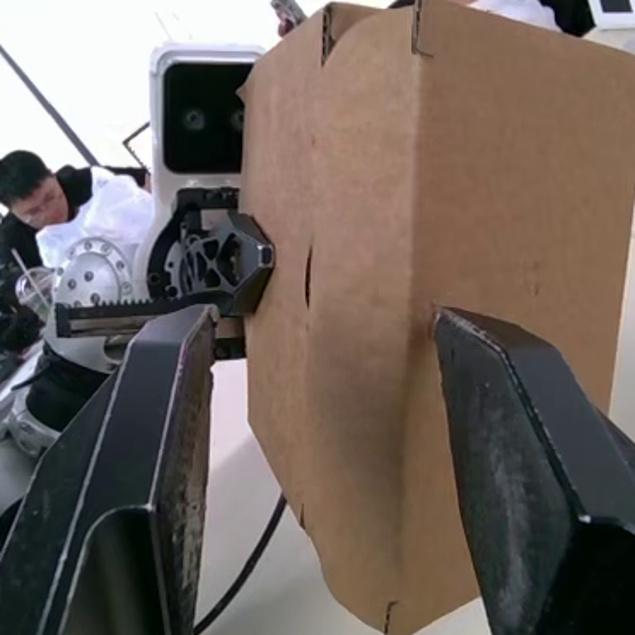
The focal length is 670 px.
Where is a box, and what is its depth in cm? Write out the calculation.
Location: (444, 151)
Endpoints: (382, 629), (456, 6)
Apparent size = √((456 - 382)² + (629 - 6)²) = 627 px
True size ≈ 10.1 cm
Depth = focal length × true size / apparent size = 670 × 10.1 / 627 = 10.8 cm
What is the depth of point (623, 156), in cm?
12.5
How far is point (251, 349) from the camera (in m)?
0.187
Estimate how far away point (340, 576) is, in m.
0.122
